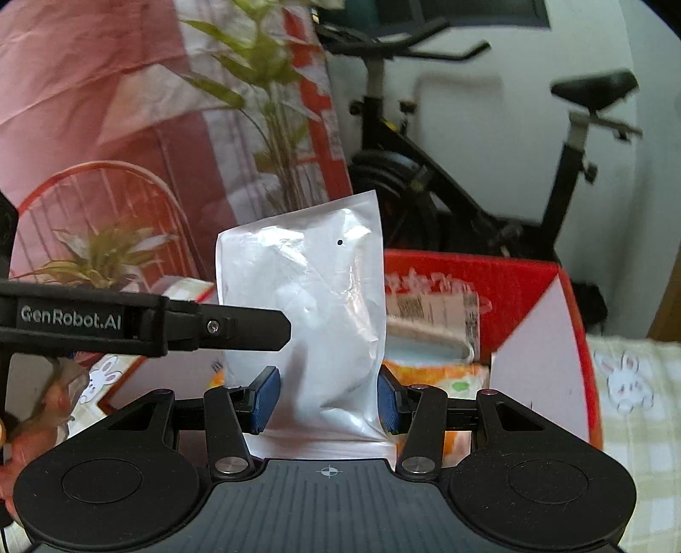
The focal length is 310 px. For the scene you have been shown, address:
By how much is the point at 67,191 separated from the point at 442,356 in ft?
1.996

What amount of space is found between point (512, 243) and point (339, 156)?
1.736 feet

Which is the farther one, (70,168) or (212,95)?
(212,95)

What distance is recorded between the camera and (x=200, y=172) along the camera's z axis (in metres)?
0.580

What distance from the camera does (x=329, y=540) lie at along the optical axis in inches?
1.50

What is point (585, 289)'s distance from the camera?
0.870 meters

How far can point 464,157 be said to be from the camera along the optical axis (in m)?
0.979

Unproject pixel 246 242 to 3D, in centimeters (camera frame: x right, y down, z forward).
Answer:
(-4.3, -3.0, 16.7)

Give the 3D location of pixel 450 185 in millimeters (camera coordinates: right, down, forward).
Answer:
(361, -323, 825)

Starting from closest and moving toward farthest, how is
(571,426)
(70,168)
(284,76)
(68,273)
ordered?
1. (571,426)
2. (70,168)
3. (68,273)
4. (284,76)

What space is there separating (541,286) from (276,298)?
0.214 metres

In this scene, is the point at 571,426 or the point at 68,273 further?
the point at 68,273

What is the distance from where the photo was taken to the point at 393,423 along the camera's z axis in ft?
0.314

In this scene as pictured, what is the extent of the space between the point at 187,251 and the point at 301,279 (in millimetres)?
540

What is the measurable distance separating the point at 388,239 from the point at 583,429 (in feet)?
3.193

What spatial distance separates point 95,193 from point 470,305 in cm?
58.7

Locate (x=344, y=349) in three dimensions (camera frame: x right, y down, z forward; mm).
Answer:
(9, 24, 143)

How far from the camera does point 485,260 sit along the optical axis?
23.5 centimetres

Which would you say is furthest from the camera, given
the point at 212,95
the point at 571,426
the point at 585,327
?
the point at 585,327

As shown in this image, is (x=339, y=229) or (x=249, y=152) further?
(x=249, y=152)

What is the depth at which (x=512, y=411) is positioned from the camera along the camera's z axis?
73mm

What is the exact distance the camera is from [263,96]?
625 mm

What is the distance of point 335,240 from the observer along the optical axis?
0.495 ft
